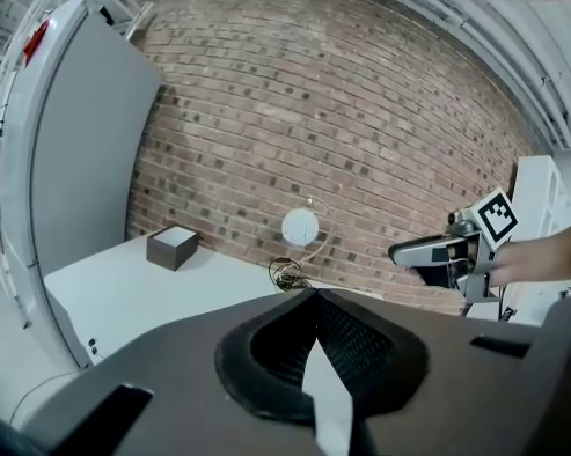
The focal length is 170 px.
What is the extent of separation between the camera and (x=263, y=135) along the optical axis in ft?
2.311

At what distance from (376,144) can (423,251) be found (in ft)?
2.224

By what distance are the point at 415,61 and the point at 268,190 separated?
1.070 m

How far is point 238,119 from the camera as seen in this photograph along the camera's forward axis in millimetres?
694

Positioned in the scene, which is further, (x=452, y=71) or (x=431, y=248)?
(x=452, y=71)

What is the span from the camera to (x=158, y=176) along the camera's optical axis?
783mm

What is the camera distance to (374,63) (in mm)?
560

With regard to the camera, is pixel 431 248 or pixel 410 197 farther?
pixel 410 197

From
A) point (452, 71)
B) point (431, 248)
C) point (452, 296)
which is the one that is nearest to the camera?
point (431, 248)

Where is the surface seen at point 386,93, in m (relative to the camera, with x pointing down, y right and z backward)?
(-0.648, 0.466, -0.599)

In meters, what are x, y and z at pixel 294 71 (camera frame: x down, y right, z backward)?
(-0.711, 0.014, -0.614)

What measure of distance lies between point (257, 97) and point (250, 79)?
0.107m

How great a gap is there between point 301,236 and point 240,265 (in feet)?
1.221

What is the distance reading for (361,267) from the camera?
32.53 inches

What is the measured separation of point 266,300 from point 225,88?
36.32 inches

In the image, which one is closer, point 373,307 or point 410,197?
point 373,307

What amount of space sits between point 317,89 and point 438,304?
4.869ft

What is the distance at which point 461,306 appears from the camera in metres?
0.877

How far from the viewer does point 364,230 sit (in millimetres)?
777

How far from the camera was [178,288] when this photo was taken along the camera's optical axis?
0.540 metres

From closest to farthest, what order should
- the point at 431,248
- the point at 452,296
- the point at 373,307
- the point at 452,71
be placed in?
the point at 373,307
the point at 431,248
the point at 452,71
the point at 452,296

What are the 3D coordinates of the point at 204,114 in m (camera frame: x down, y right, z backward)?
(-0.513, -0.398, -0.696)

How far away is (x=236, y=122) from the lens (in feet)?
2.285
